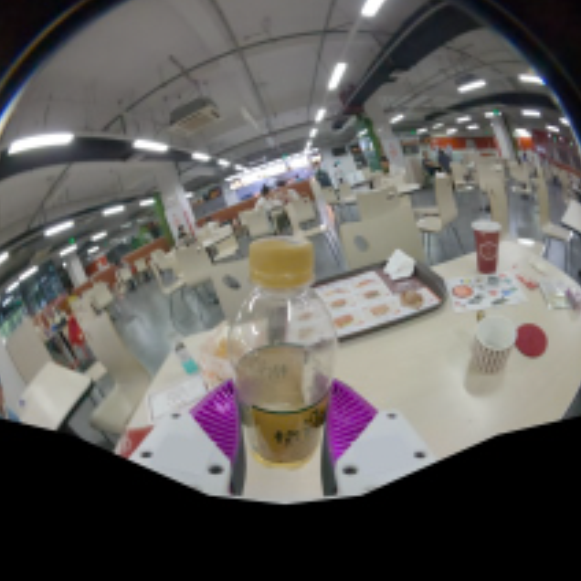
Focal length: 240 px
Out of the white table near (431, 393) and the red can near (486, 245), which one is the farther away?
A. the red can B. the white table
A
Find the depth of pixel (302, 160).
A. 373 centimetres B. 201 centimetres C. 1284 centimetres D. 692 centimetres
D
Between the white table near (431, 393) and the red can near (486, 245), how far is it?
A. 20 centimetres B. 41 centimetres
B
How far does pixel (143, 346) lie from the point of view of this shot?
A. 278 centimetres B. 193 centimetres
A
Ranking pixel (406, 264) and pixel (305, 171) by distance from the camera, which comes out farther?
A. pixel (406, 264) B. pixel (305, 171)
B
